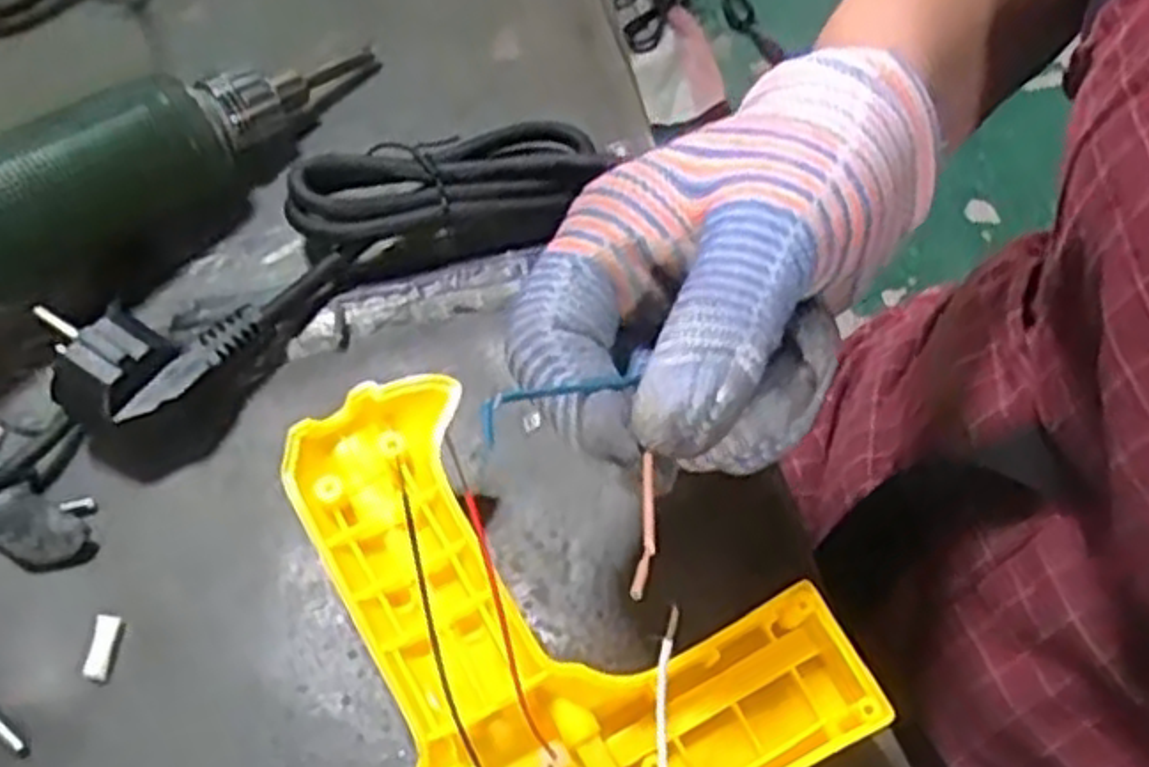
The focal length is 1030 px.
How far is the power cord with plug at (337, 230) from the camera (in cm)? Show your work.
Opposite edges: (54, 394), (609, 150)
Physical size: about 19.2 cm
Apparent size = sqrt((609 - 54)^2 + (394 - 150)^2) = 606 px
Depth = focal length * physical size / apparent size = 1030 * 19.2 / 606 = 32.6 cm
